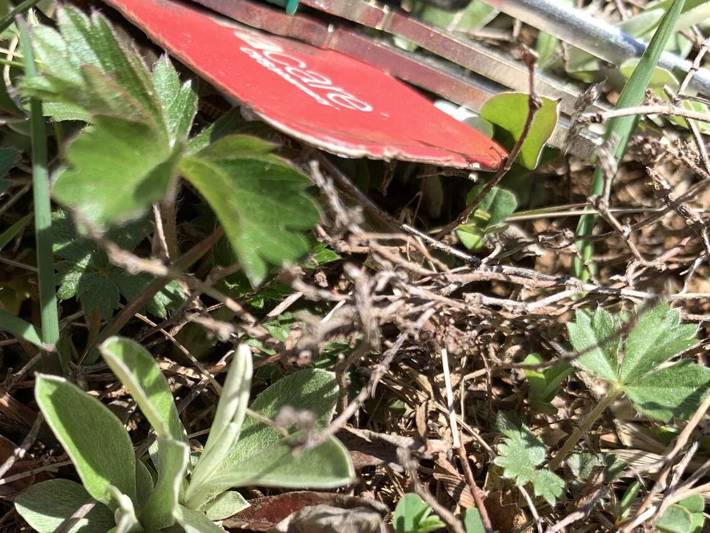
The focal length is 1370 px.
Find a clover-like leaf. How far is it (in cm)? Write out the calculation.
Position in the image: (160, 147)
Endpoints: (31, 42), (307, 252)
Size in pixels = sqrt((307 - 31)**2 + (252 - 42)**2) = 347 px
True size ~ 3.4 cm
Distance from the camera = focal length * true size / size in pixels = 1370 * 3.4 / 347 = 13.4 cm
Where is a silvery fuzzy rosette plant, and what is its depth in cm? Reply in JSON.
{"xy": [172, 476], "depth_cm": 14.6}
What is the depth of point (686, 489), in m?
0.158
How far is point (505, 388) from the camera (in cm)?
17.7
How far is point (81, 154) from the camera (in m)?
0.131
